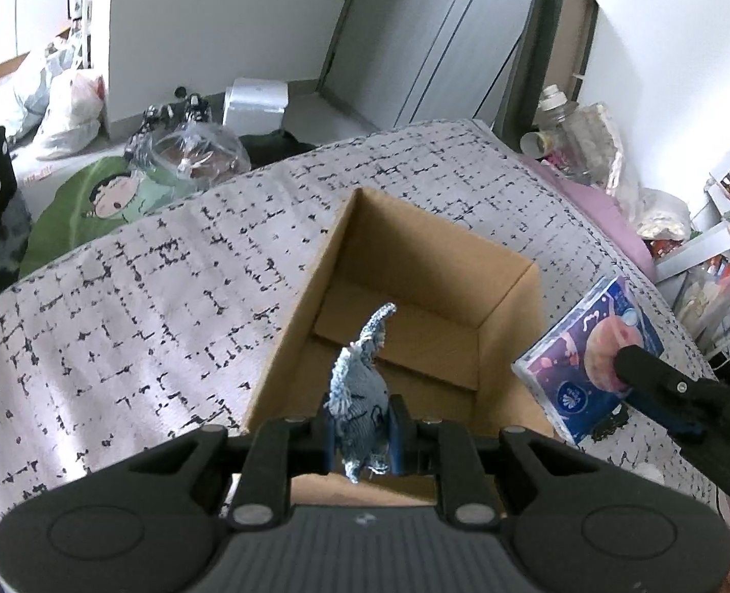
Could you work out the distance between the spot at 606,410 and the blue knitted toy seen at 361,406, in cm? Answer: 12
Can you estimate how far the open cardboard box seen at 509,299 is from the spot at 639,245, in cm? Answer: 53
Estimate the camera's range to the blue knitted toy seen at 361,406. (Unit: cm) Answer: 13
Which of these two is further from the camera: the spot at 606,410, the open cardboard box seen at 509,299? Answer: open cardboard box seen at 509,299
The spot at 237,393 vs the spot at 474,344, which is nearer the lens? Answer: spot at 237,393
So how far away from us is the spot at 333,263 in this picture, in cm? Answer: 28
